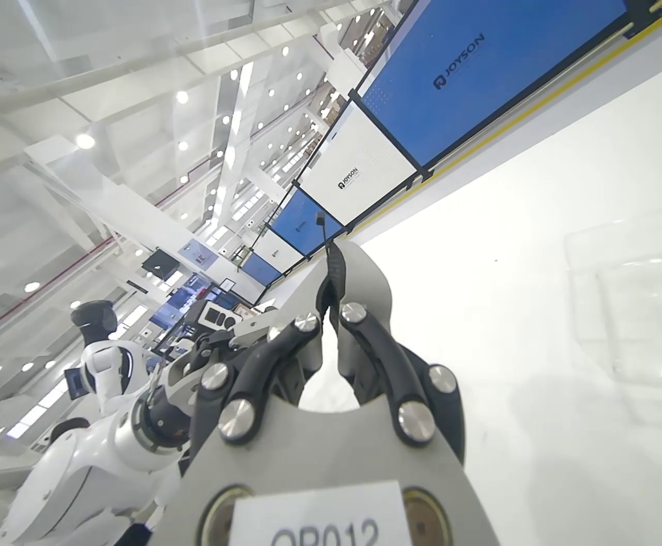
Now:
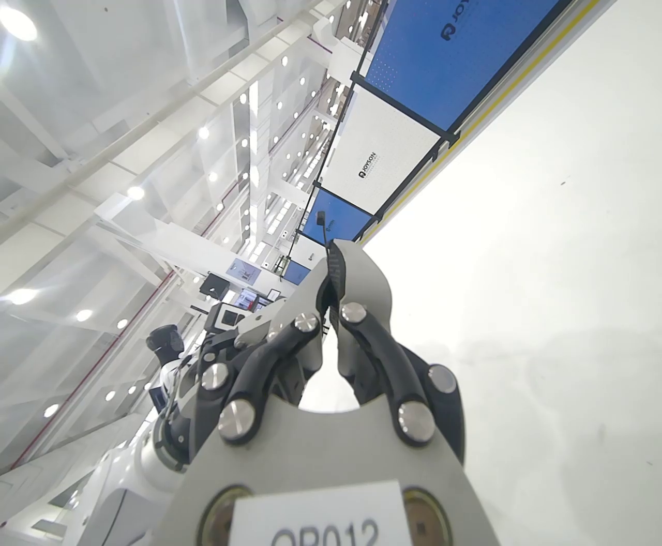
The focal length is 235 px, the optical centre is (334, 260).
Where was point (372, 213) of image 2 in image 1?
[343, 224]
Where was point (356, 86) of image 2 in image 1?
[352, 102]
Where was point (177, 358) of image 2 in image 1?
[106, 338]
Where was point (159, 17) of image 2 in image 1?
out of view
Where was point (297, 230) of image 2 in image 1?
[266, 224]
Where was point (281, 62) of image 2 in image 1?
[281, 51]
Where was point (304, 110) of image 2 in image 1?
[295, 105]
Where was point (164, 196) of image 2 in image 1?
[119, 153]
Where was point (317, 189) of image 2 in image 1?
[295, 188]
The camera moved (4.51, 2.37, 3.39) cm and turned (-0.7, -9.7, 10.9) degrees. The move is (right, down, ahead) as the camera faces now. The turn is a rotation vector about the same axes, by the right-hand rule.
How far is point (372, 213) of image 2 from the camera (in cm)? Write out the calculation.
Match in image 1: (343, 224)
Lens distortion: small
With the camera's turn undone = (343, 224) rotated by (0.7, 9.7, -10.9) degrees = (376, 215)
Shift in x = 376 - 372 = 4 px, too small to triangulate
Depth by eye ~ 319.5 cm
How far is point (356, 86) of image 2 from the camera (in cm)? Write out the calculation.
Match in image 1: (352, 102)
Lens distortion: small
With the camera's turn undone = (352, 102) rotated by (0.7, 9.7, -10.9) degrees = (361, 91)
Shift in x = 361 - 356 = 5 px, too small to triangulate
Depth by eye ~ 208.2 cm
